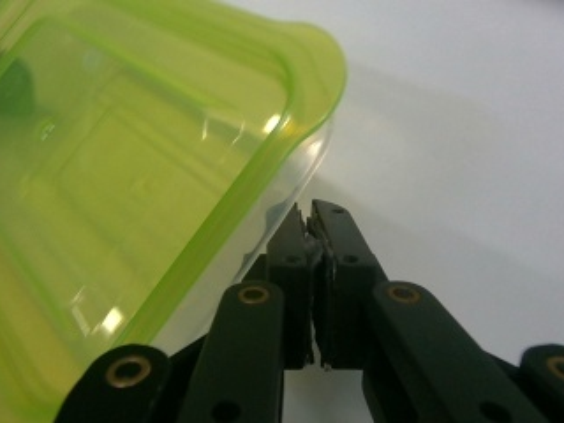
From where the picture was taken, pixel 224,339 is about 6.0 centimetres away.
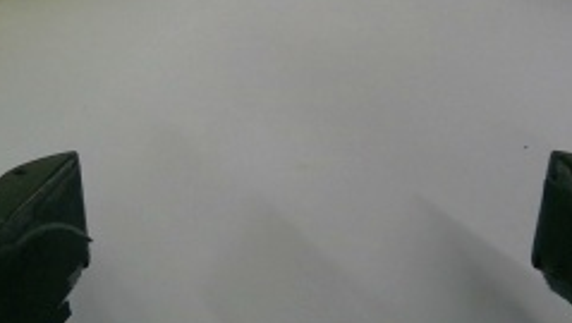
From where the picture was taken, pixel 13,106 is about 15.3 centimetres away.
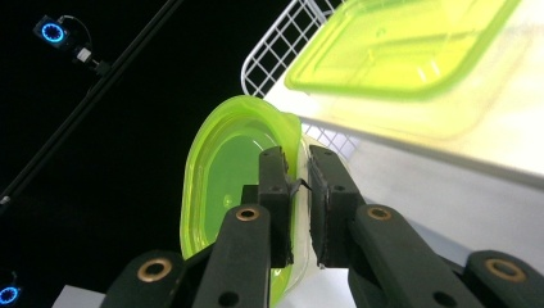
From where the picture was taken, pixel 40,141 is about 96.6 centimetres away.
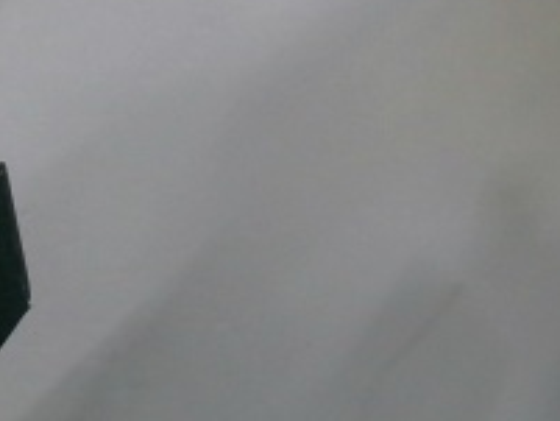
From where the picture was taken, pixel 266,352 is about 11.9 centimetres away.
